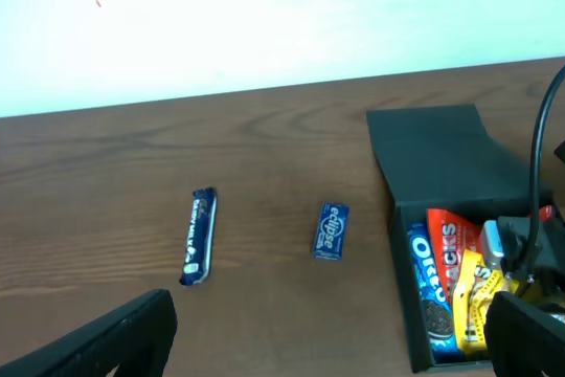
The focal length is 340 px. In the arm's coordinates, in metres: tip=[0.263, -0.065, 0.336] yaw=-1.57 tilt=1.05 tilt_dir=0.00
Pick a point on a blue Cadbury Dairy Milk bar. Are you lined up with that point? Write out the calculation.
Blue Cadbury Dairy Milk bar: at (205, 198)
Where the gripper would land if lowered vertically: below the picture
Error right in the picture ≈ -0.180 m
Error up in the picture ≈ 0.239 m
Picture right, in the arm's axes = (cos(yaw), sin(yaw)) = (cos(-1.57), sin(-1.57)) = (0.001, -1.000)
Picture up, in the arm's axes = (-sin(yaw), cos(yaw)) = (1.000, 0.001)
Move = error right · picture right + error up · picture up = -0.180 · (0.001, -1.000) + 0.239 · (1.000, 0.001) = (0.239, 0.180) m
New position = tip + move = (0.263, -0.065) + (0.239, 0.180) = (0.502, 0.115) m
Distance to move = √(0.239² + 0.180²) = 0.299 m
Lined up (within 0.02 m)? 0.299 ≥ 0.02, so no
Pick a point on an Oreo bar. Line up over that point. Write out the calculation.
Oreo bar: at (331, 229)
Where the gripper would land if lowered vertically: below the picture
Error right in the picture ≈ 0.003 m
Error up in the picture ≈ 0.187 m
Picture right, in the arm's axes = (cos(yaw), sin(yaw)) = (cos(-1.57), sin(-1.57)) = (0.001, -1.000)
Picture up, in the arm's axes = (-sin(yaw), cos(yaw)) = (1.000, 0.001)
Move = error right · picture right + error up · picture up = 0.003 · (0.001, -1.000) + 0.187 · (1.000, 0.001) = (0.187, -0.003) m
New position = tip + move = (0.263, -0.065) + (0.187, -0.003) = (0.450, -0.068) m
Distance to move = √(0.187² + (-0.003)²) = 0.187 m
Lined up already (within 0.02 m)? 0.187 ≥ 0.02, so no
